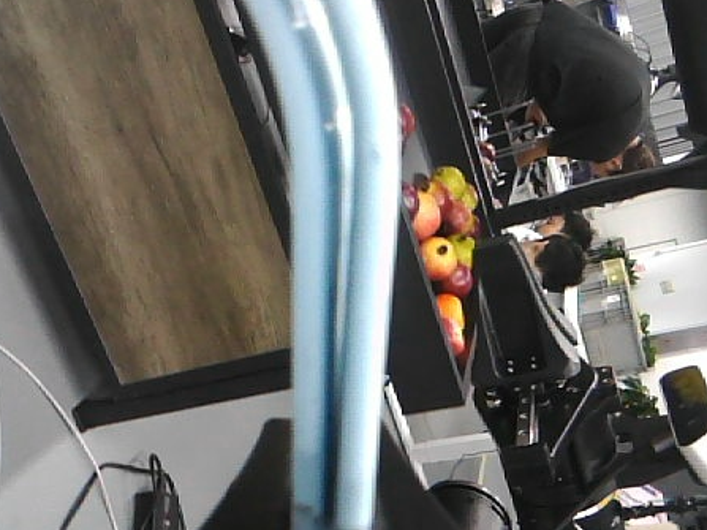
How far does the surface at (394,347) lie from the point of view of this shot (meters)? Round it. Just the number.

1.23

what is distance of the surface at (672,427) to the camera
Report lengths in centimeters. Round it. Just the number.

40

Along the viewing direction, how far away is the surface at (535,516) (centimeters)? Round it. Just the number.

43

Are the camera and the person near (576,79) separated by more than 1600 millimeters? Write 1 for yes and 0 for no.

1

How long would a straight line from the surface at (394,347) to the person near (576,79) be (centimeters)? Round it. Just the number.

182

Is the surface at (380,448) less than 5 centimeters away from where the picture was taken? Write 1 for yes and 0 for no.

0

